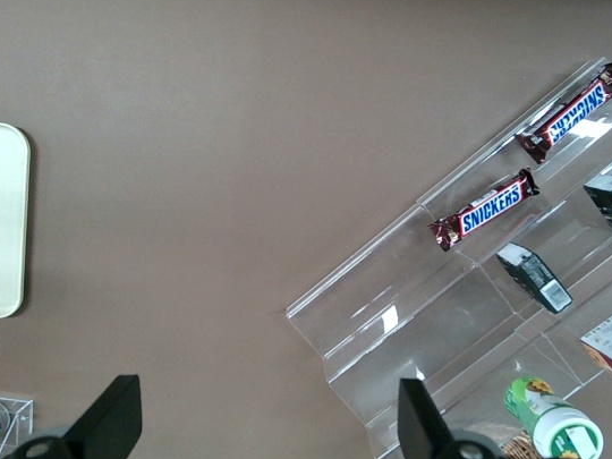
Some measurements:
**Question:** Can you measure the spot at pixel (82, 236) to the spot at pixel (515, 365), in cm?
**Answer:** 59.5 cm

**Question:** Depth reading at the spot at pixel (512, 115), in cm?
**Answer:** 57.0 cm

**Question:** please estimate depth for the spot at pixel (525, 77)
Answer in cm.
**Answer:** 56.3 cm

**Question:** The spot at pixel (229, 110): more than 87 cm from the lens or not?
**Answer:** No

